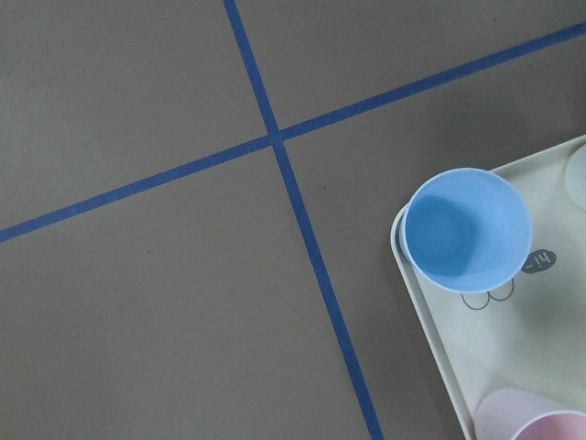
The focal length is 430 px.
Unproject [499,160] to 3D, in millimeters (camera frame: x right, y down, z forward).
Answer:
(167, -50, 345)

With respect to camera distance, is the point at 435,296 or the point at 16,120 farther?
the point at 16,120

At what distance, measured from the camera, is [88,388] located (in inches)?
14.12

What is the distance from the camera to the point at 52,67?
38.6 centimetres

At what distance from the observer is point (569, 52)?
34.7 cm

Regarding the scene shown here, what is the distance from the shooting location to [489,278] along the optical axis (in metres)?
0.28

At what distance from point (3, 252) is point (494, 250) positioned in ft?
1.33

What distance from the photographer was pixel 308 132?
0.36 m

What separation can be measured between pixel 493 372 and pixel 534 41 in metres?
0.27

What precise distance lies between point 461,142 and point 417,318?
0.15 meters

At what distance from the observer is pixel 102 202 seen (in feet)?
1.22

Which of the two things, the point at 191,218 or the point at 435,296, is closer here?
the point at 435,296

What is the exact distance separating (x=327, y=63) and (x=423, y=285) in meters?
0.20

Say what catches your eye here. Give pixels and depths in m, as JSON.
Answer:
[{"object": "blue cup", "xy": [467, 230], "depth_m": 0.330}]

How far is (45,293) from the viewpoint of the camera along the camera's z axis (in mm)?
369

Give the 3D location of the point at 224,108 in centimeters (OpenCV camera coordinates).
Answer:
(-5.9, -9.9, 36.9)

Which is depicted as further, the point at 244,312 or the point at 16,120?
the point at 16,120

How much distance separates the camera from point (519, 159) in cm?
33.3
